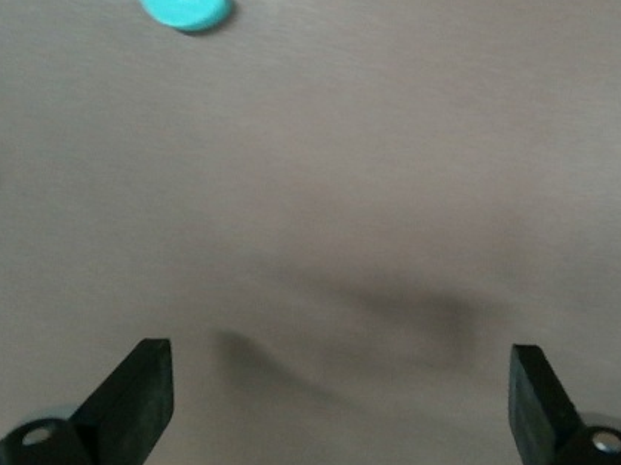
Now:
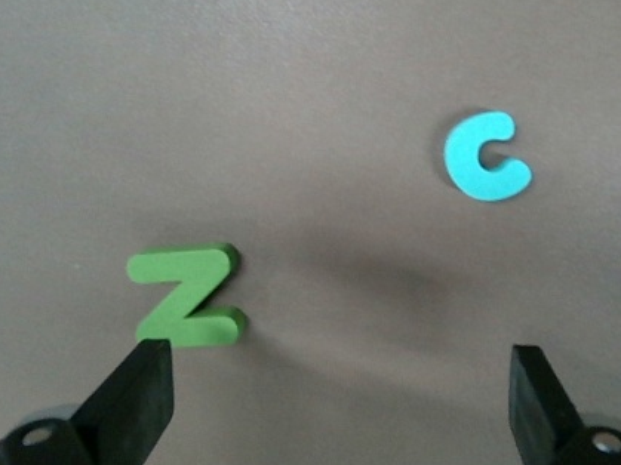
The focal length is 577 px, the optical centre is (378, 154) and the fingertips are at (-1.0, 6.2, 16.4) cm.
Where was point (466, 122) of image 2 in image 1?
out of view
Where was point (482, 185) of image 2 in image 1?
[172, 10]
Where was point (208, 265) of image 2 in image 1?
out of view
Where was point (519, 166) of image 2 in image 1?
out of view
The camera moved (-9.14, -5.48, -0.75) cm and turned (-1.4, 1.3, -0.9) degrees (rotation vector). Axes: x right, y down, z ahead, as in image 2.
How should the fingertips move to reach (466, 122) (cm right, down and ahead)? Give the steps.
Match in image 1: out of view, so can't triangulate
Depth ≈ 16.2 cm
Right of the camera = (x - centre x) * depth / focal length = (466 - 378) * 16.2 / 577 = 2.5 cm
Down from the camera = (y - centre y) * depth / focal length = (122 - 154) * 16.2 / 577 = -0.9 cm
From the fingertips = (right, down, depth) - fingertips = (2.5, -0.9, 16.2) - (-1.0, 6.2, 16.4) = (3.5, -7.1, -0.2) cm
Between the fingers? no
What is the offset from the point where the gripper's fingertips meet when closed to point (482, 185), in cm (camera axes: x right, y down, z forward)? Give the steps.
Match in image 1: (172, 10)
Lens distortion: small
Without the rotation = (172, 10) rotated by (1.4, -1.3, 0.9) degrees = (158, -10)
Shift in x = 158 - 482 = -324 px
Pixels from centre = 158 - 378 = -220 px
Depth = (focal length * move right - pixels from centre * move ahead) / shift = (577 * (-9.14) - (-220) * (-0.75)) / (-324) = (-5273.78 - 165) / (-324) = -5438.78 / (-324) = 16.8 cm
Right of the camera = (x - centre x) * depth / focal length = (482 - 378) * 16.8 / 577 = 3.0 cm
Down from the camera = (y - centre y) * depth / focal length = (185 - 154) * 16.8 / 577 = 0.9 cm
From the fingertips = (right, down, depth) - fingertips = (3.0, 0.9, 16.8) - (-1.0, 6.2, 16.4) = (4.0, -5.3, 0.4) cm
Between the fingers? no
